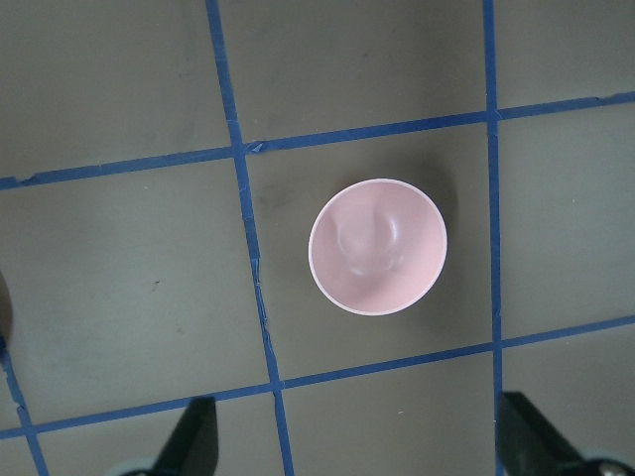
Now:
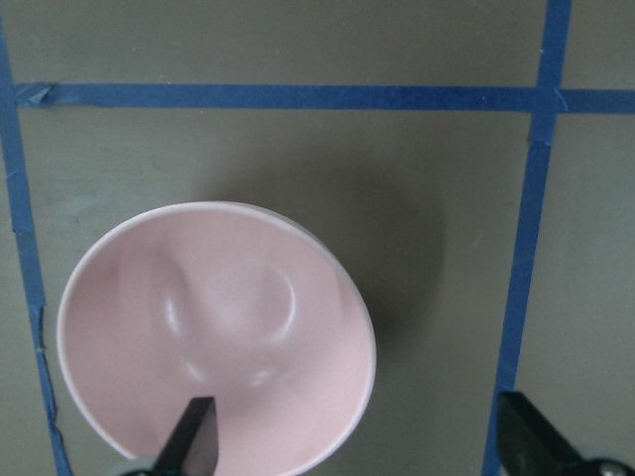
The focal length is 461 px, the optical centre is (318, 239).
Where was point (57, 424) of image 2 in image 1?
[266, 327]
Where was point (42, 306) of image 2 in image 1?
[258, 259]
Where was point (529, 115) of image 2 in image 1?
[485, 123]
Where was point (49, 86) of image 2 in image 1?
[262, 142]
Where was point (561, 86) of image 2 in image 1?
[497, 108]
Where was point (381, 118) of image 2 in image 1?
[420, 134]
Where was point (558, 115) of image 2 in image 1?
[498, 121]
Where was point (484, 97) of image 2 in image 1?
[465, 118]
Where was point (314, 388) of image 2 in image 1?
[410, 267]
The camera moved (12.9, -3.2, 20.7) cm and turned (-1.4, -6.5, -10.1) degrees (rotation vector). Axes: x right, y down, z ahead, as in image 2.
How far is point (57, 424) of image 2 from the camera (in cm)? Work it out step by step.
In image 1: (266, 327)
Lens distortion: small
Without the rotation = (266, 327) rotated by (1.4, 6.5, 10.1) degrees = (305, 309)
Disparity in x = 305 - 57 = 248 px
Pixels from centre = 305 - 318 = -13 px
Depth = (focal length * move right - pixels from centre * move ahead) / disparity = (461 * 12.9 - (-13) * 20.7) / 248 = (5946.9 - (-269.1)) / 248 = 6216 / 248 = 25.1 cm
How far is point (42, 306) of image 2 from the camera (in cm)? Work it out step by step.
In image 1: (258, 259)
Lens distortion: small
Without the rotation = (258, 259) rotated by (1.4, 6.5, 10.1) degrees = (309, 241)
Disparity in x = 309 - 42 = 267 px
Pixels from centre = 309 - 318 = -9 px
Depth = (focal length * move right - pixels from centre * move ahead) / disparity = (461 * 12.9 - (-9) * 20.7) / 267 = (5946.9 - (-186.3)) / 267 = 6133.2 / 267 = 23.0 cm
